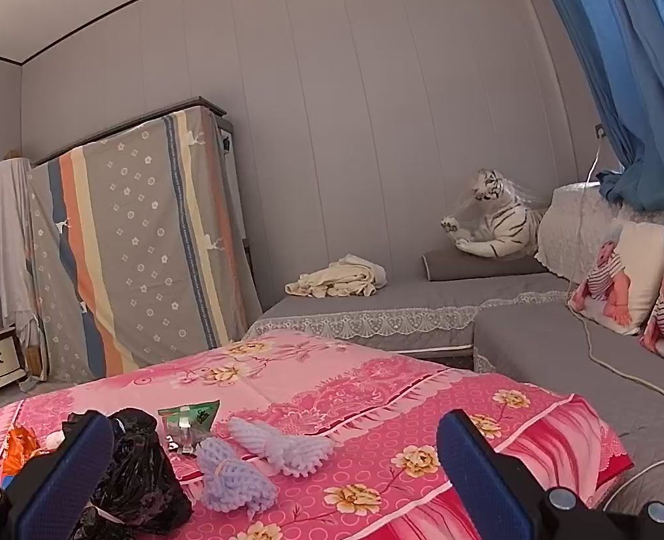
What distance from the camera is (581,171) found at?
2.237 metres

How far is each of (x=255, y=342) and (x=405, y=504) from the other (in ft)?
2.102

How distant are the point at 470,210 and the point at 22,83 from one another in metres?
4.096

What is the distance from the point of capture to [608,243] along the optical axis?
1204 millimetres

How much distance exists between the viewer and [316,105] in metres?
2.490

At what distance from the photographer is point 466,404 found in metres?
0.449

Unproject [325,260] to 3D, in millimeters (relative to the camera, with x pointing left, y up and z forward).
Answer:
(42, 59, 2595)

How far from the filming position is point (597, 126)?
189.3cm

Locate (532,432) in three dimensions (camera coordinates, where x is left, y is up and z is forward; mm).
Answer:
(-226, -171, 376)

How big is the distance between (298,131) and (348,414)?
2.319 meters

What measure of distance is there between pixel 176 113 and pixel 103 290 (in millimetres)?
1199

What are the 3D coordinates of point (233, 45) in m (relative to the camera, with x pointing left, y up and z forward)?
(0.645, 1.626, 2.506)

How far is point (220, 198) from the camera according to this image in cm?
216.9

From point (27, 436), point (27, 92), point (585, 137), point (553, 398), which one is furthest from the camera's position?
point (27, 92)

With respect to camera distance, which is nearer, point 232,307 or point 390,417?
point 390,417

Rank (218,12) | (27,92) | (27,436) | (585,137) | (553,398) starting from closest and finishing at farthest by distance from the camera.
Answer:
(27,436) < (553,398) < (585,137) < (218,12) < (27,92)

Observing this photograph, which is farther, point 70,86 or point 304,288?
point 70,86

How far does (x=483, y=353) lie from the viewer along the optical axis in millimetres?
1296

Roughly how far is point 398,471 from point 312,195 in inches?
91.69

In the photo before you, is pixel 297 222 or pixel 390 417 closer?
pixel 390 417

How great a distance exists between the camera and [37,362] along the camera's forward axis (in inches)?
94.88

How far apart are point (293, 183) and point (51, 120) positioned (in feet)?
7.640

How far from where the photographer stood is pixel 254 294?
2.295 m
